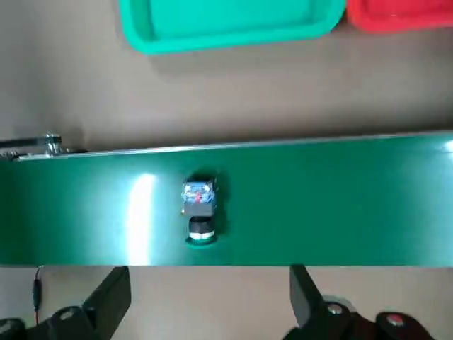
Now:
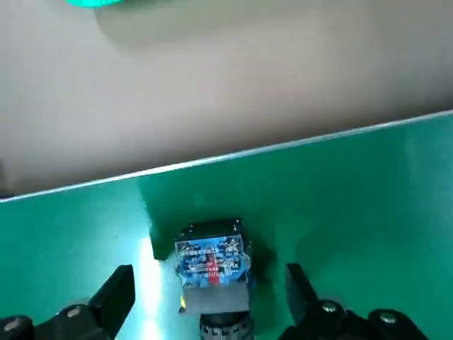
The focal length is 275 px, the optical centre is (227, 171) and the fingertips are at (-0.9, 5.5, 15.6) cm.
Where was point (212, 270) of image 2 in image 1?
[197, 197]
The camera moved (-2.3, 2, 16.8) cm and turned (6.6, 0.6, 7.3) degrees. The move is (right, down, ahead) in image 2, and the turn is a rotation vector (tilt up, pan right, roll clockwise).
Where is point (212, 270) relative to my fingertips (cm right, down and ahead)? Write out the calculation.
Same point in image 1: (197, 197)
Lens distortion: small
Without the rotation = (197, 197) rotated by (-6.6, -0.6, -7.3) degrees = (199, 233)
Disparity in y = 233 - 270 = -37 px
Pixels from centre = 233 - 171 = 62 px
Depth = (focal length * move down - pixels from centre * move ahead) / disparity = (275 * 2 - 62 * 16.8) / (-37) = (550 - 1041.6) / (-37) = -491.6 / (-37) = 13.3 cm
Right of the camera = (x - centre x) * depth / focal length = (212 - 227) * 13.3 / 275 = -0.7 cm
Down from the camera = (y - centre y) * depth / focal length = (270 - 171) * 13.3 / 275 = 4.8 cm
From the fingertips = (right, down, depth) - fingertips = (-0.7, 4.8, 13.3) - (-0.9, 5.5, 15.6) = (0.2, -0.7, -2.3) cm
Is that point where the fingertips would close? yes
